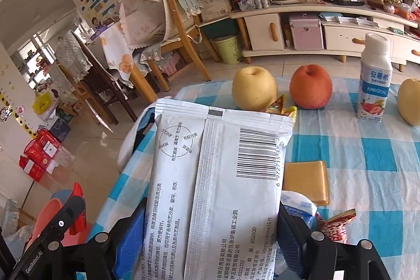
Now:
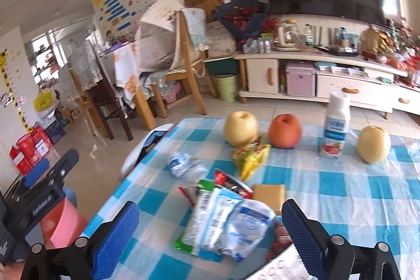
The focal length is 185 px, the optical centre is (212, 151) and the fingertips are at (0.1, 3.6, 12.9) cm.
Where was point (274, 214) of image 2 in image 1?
[315, 208]
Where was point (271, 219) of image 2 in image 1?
[314, 216]
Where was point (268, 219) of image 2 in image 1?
[309, 217]
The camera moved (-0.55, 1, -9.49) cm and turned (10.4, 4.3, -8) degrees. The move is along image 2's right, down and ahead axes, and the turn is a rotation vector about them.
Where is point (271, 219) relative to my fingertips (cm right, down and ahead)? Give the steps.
Same point in image 1: (314, 216)
Lens distortion: large, but it has little effect on this depth
With the camera's turn undone = (314, 216) rotated by (-10.4, -4.3, 8) degrees = (292, 267)
Disparity in y = 267 - 219 = 48 px
Pixels from centre = 267 - 151 = 116 px
Depth = (focal length × move down - pixels from centre × move ahead) / disparity = (185 × 1 - 116 × (-9.49)) / 48 = (185 - (-1100.84)) / 48 = 1285.84 / 48 = 26.8 cm
Right of the camera ≈ 9.4 cm
Down from the camera ≈ 10.7 cm
From the fingertips = (right, down, depth) - fingertips = (9.4, 10.7, 26.8) - (0.1, 3.6, 12.9) = (9.3, 7.1, 13.9) cm
Between the fingers? no
